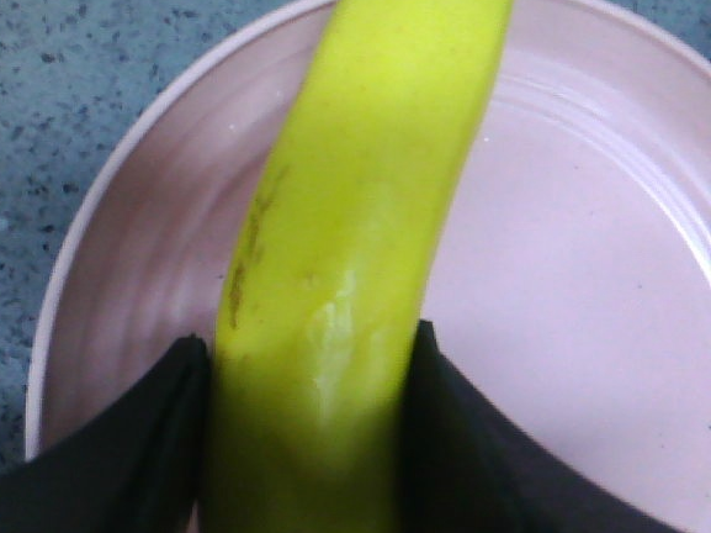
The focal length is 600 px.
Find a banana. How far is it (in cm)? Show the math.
Pixel: (329, 274)
Edges: (235, 252), (422, 293)
Apparent span = sqrt((422 - 235)^2 + (293 - 252)^2) = 191 px
True span: about 3.7 cm
Depth = focal length * true span / apparent span = 600 * 3.7 / 191 = 11.6 cm
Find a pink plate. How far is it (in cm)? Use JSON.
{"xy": [569, 297], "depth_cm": 16.4}
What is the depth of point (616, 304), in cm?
16.5
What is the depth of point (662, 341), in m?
0.165
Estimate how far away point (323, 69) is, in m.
0.124
